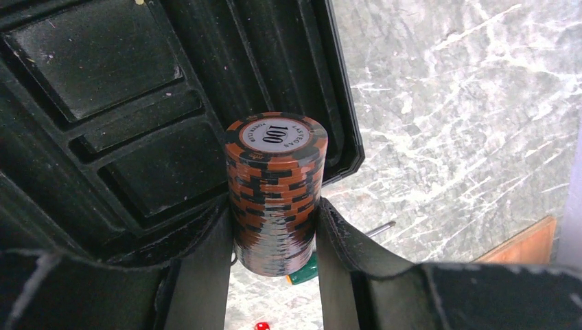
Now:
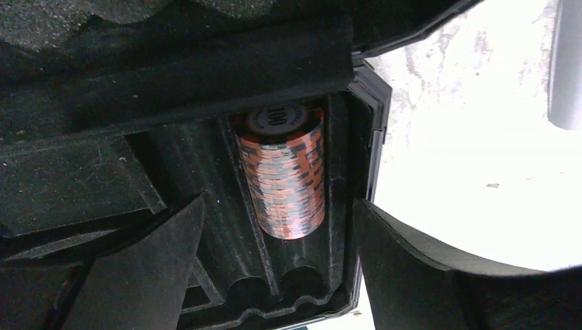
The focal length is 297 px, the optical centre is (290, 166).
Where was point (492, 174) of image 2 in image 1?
[446, 22]
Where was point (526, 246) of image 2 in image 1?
[519, 113]
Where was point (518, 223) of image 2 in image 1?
[498, 82]
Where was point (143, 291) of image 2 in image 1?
on the gripper
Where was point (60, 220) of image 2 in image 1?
[118, 94]
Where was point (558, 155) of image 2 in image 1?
out of view
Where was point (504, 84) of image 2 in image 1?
out of view
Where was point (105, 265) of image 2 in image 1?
on the gripper
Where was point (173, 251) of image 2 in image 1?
on the gripper
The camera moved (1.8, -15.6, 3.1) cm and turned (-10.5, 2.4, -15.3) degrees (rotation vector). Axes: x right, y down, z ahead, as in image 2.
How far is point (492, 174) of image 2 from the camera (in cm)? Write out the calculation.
In image 1: (446, 22)
Lens distortion: small
Without the rotation = (446, 22) rotated by (10.5, -2.4, 15.3) degrees = (487, 4)
Shift in y = 4 - 174 = -170 px
Pixels from centre = 4 - 166 = -162 px
Depth = (focal length * move down - pixels from centre * move ahead) / shift = (297 * (-15.6) - (-162) * 3.1) / (-170) = (-4633.2 - (-502.2)) / (-170) = -4131 / (-170) = 24.3 cm
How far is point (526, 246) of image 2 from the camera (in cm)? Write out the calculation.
In image 1: (519, 113)
Lens distortion: small
Without the rotation = (519, 113) rotated by (10.5, -2.4, 15.3) degrees = (519, 120)
Shift in y = 120 - 246 = -126 px
Pixels from centre = 120 - 166 = -46 px
Depth = (focal length * move down - pixels from centre * move ahead) / shift = (297 * (-15.6) - (-46) * 3.1) / (-126) = (-4633.2 - (-142.6)) / (-126) = -4490.6 / (-126) = 35.6 cm
